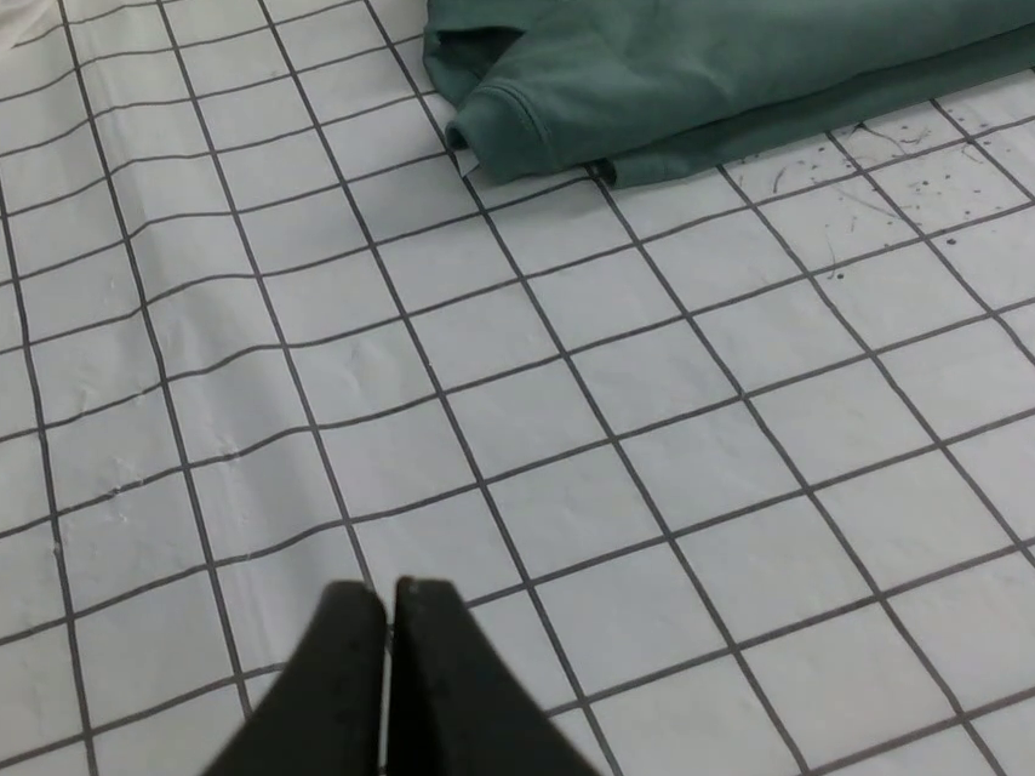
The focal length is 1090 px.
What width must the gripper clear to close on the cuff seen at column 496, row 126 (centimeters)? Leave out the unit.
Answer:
2.7
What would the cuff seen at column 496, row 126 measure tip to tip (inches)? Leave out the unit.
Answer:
1.7
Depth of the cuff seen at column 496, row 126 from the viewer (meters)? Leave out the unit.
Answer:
0.420
